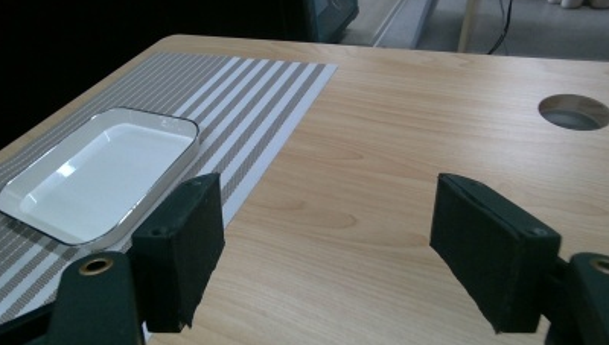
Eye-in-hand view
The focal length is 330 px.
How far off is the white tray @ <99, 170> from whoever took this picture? Its depth is about 320 mm.
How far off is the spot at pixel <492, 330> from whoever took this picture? Its depth is about 174 mm.
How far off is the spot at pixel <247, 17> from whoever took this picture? Its depth is about 1248 mm.
